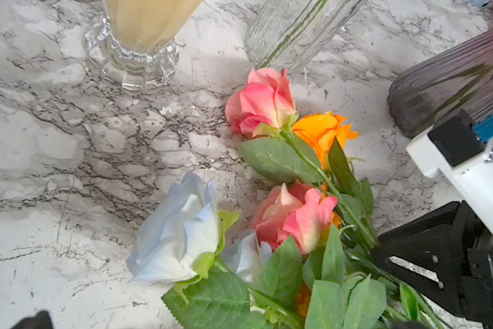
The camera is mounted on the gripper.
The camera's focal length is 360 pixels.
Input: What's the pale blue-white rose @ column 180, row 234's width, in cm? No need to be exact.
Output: about 5 cm
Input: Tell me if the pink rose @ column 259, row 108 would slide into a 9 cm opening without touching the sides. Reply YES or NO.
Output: YES
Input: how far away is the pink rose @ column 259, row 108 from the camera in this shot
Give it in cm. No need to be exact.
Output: about 31 cm
